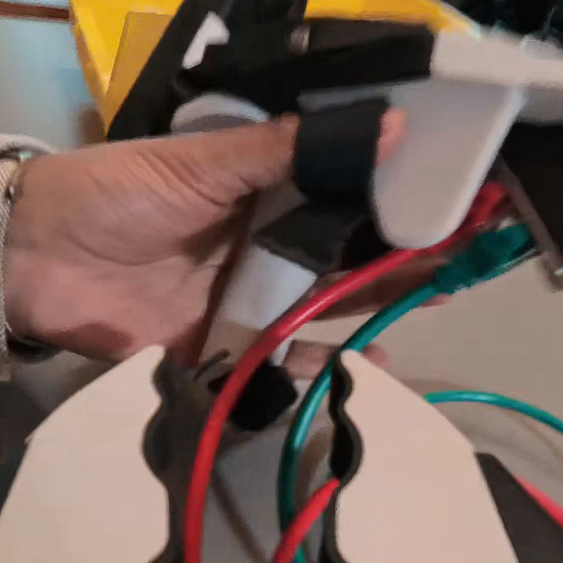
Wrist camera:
the spot at (x=514, y=286) distance to camera - 377 millimetres.
the spot at (x=273, y=279) distance from lens - 174 millimetres.
line length the spot at (x=514, y=286) to the spot at (x=391, y=247) - 228 millimetres.
the spot at (x=391, y=247) distance from viewpoint - 188 millimetres.
depth reading for the spot at (x=181, y=438) - 217 millimetres.
